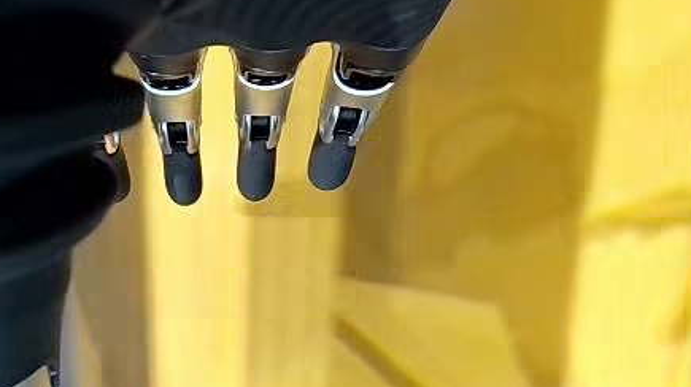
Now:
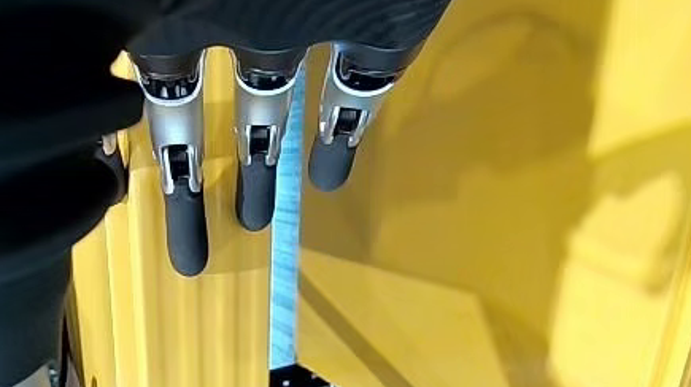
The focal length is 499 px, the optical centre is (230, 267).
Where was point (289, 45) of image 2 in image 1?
on the gripper
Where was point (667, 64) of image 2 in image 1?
[667, 71]
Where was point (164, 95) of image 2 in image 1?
on the gripper
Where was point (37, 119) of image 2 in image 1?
on the gripper
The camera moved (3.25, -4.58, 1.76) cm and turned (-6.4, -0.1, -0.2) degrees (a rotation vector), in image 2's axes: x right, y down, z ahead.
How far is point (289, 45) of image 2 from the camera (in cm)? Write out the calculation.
Match in image 1: it moves with the camera, so can't triangulate
Depth by eye ≈ 7.8 cm
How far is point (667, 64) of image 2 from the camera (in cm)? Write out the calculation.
Match in image 1: (667, 71)
Lens distortion: small
With the camera's turn undone = (667, 71) rotated by (6.4, 0.1, 0.2) degrees = (692, 5)
Shift in y = 5 - 64 = -59 px
Pixels from centre = 5 - 267 = -262 px
Depth = (focal length * move down - pixels from centre * move ahead) / shift = (499 * (-4.58) - (-262) * 1.76) / (-59) = (-2285.42 - (-461.12)) / (-59) = -1824.3 / (-59) = 30.9 cm
